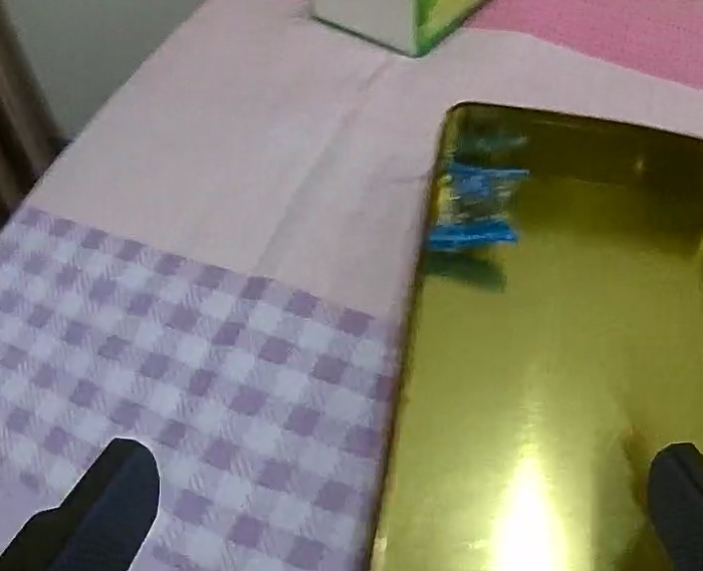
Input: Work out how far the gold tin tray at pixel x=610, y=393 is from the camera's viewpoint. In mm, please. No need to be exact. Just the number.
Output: 254
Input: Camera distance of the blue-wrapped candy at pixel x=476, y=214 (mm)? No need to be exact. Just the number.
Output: 292
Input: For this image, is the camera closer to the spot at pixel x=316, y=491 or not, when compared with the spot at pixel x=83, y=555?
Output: no
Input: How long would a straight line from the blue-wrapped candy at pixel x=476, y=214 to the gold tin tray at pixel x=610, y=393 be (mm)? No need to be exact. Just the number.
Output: 106
